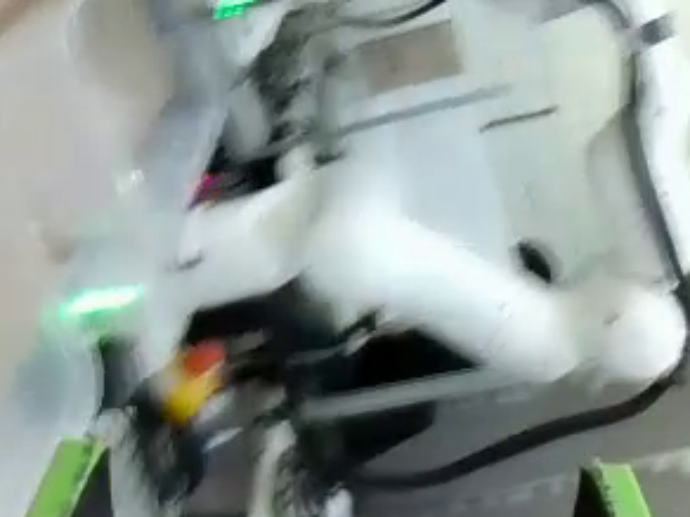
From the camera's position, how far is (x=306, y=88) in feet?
7.76

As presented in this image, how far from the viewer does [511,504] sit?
2829 mm

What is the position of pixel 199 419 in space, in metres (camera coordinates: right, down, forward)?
(-0.196, 0.218, 1.138)

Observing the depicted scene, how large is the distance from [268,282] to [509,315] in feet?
0.87

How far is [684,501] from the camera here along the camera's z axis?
9.314 feet

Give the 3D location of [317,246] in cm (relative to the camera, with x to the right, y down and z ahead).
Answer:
(-2.9, -1.2, 90.6)

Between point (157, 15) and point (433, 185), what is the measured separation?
4.282ft

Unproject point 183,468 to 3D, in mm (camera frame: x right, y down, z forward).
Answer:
(-219, 287, 1130)

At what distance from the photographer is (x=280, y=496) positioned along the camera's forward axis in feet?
3.96

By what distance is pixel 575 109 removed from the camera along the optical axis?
306.9 cm

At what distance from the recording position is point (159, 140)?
0.96 meters

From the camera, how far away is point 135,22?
993 mm

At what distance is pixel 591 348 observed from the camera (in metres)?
0.92

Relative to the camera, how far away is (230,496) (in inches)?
46.99
